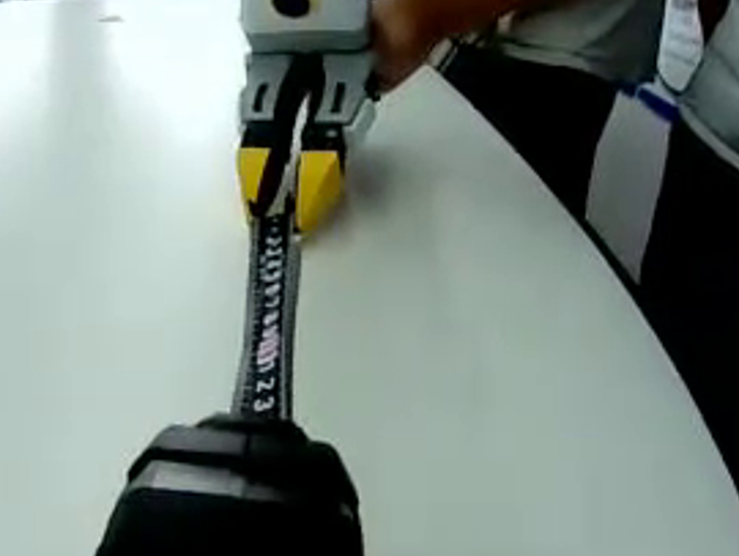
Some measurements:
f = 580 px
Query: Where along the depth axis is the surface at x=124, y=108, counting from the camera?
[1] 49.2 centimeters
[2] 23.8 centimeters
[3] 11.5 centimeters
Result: [1] 49.2 centimeters
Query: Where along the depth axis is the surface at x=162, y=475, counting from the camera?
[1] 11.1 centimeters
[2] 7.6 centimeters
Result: [2] 7.6 centimeters
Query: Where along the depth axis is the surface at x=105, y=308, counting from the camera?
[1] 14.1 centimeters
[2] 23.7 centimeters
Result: [2] 23.7 centimeters
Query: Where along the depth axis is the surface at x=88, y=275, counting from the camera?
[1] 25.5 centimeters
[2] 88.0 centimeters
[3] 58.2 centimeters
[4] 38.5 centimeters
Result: [1] 25.5 centimeters
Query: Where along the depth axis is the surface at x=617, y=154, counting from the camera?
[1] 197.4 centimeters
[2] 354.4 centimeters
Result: [1] 197.4 centimeters
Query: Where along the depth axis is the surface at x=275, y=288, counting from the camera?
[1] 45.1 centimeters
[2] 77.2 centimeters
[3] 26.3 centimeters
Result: [3] 26.3 centimeters
